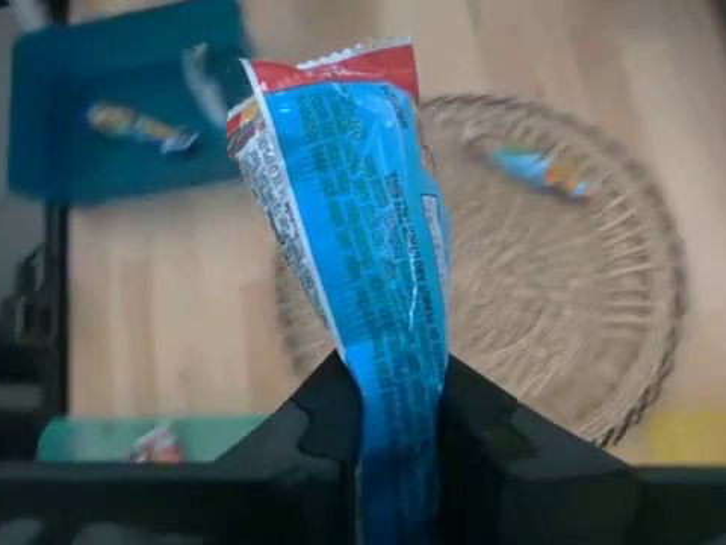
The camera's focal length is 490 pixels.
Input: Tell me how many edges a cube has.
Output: 12 edges
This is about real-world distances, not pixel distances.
Input: Please compute the straight-line distance between pixel 212,130 and pixel 634,255.
Output: 44.6 cm
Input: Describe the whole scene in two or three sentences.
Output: A black gripper holds up a blue wrapped packet with a red end and printed text, above a light wooden surface. Behind it are a round woven mat and a teal tray, each with a small colourful wrapped item on it. A green object with another small item on it is at the lower left, and part of something yellow shows at the right edge.
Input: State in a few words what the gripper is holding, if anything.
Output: A blue wrapped packet
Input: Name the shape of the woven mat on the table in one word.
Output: Round
Input: How far do you reckon the wrapper at 394,380 is from the bright blue granola bar at 356,214?
Output: 2.8 cm
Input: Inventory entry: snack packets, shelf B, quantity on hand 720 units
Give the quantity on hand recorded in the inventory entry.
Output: 720 units
